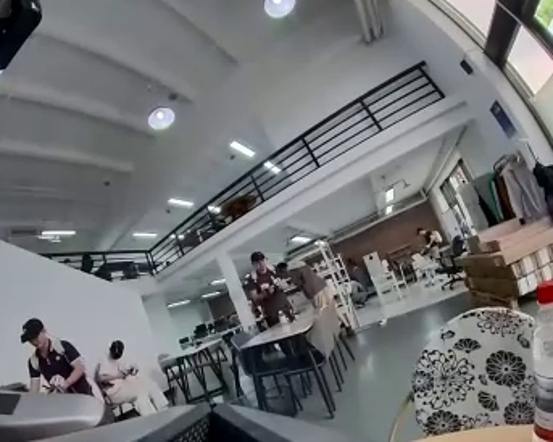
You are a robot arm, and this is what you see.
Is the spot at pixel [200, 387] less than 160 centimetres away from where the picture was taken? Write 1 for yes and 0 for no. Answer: 0
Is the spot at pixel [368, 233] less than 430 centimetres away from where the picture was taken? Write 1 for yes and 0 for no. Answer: 0
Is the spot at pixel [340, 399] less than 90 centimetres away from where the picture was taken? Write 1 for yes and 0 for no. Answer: 0
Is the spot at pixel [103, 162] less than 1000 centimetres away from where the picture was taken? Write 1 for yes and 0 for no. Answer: 1
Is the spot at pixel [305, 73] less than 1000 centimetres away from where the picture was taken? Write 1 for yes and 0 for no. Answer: 1
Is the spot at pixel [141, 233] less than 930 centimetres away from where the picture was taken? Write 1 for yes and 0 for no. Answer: 1
